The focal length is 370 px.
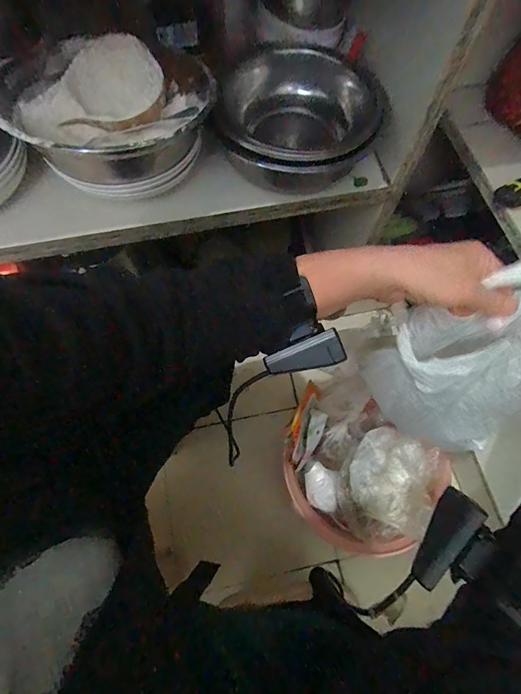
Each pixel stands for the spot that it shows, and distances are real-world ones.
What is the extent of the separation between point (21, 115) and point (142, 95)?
5.75 inches

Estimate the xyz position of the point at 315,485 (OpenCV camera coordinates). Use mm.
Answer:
(103, 258, 691)

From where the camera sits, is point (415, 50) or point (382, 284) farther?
point (415, 50)

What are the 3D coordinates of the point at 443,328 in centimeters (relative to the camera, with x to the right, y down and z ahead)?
(17.6, -1.8, 35.9)

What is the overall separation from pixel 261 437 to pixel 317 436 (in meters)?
0.18

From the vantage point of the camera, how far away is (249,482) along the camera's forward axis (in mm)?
775

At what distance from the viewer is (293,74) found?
52.0 cm

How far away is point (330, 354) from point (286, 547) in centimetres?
55.0

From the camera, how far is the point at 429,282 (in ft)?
0.99

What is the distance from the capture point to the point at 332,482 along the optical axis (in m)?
0.68

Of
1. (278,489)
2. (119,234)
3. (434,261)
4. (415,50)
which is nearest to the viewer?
(434,261)

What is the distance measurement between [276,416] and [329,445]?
16.8 centimetres

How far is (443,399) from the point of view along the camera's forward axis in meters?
0.42

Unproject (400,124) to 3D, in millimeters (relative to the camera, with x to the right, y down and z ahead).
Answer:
(172, -273, 455)

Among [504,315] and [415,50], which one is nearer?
[504,315]

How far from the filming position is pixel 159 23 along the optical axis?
0.52 m

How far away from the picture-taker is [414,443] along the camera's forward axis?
0.67 m

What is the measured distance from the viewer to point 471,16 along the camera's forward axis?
34.7 centimetres

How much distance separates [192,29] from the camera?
0.54 m

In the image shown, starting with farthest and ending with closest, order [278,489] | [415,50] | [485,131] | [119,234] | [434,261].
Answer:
[278,489] > [485,131] > [119,234] > [415,50] > [434,261]

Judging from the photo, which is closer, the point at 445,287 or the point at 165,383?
the point at 445,287

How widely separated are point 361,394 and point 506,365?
32.4 cm

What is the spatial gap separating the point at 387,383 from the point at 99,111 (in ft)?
1.64
